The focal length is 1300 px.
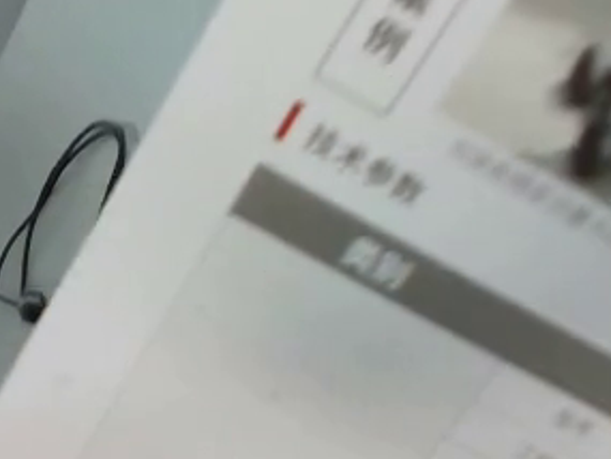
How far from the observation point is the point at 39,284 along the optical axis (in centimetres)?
85.7

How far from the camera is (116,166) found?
32.03 inches

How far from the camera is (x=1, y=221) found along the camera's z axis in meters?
0.994

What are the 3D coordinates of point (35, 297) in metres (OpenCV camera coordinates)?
(-0.179, 0.045, 0.849)

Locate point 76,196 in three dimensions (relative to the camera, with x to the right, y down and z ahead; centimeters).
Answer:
(-15.3, -2.3, 86.0)

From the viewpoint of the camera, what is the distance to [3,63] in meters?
1.181

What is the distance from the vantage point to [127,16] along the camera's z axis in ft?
2.995

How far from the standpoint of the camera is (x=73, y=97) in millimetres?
951

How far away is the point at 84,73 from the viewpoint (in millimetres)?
953

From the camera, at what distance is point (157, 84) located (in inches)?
31.84

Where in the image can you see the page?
(507,258)
